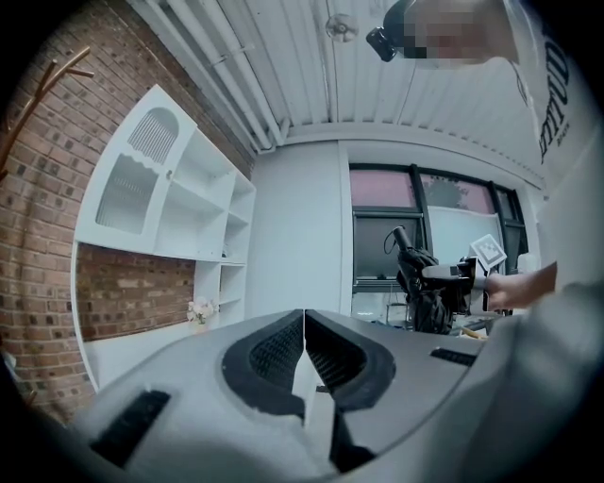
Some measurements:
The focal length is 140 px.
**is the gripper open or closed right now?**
it looks closed or almost closed, with the tips of its jaws together.

**Guess how far the point near x=422, y=287 is from the lens. I need it in metres.**
about 0.25 meters

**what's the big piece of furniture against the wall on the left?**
a white shelving cabinet

**Can you see whether the point at x=391, y=199 or the point at x=275, y=322 is farther from the camera?**
the point at x=391, y=199

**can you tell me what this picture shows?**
it's a fisheye view past a gripper's dark jaws into a room with a brick wall, a white cabinet, windows, and a person on the right holding some black and grey equipment.

